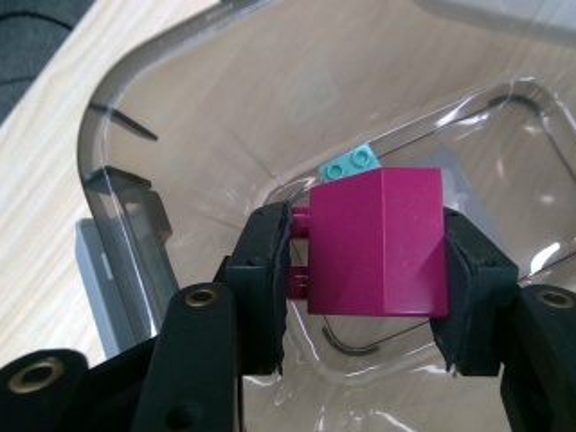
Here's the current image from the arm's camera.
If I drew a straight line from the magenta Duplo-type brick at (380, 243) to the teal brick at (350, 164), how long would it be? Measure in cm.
13.2 cm.

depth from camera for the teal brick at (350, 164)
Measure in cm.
21.5 cm.

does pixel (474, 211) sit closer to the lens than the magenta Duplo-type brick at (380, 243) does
No.

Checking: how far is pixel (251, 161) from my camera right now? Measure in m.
0.220 m.

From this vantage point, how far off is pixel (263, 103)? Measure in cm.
20.0 cm.

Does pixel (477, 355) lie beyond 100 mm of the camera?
No.

